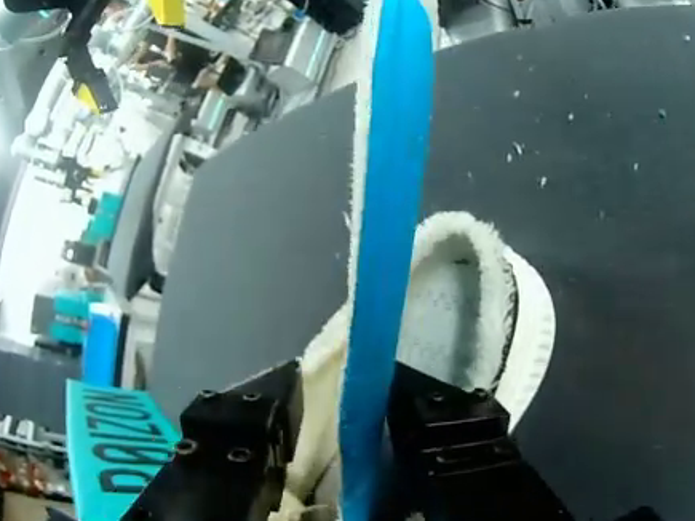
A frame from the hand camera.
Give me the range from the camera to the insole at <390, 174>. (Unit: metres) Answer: 0.07 m.
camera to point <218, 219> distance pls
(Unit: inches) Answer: 16 in.
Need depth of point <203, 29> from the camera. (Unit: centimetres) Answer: 150 cm.
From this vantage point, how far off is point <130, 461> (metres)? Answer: 0.25 m.
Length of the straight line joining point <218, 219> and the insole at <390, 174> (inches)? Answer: 16 in.
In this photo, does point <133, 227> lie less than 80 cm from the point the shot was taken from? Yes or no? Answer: No.
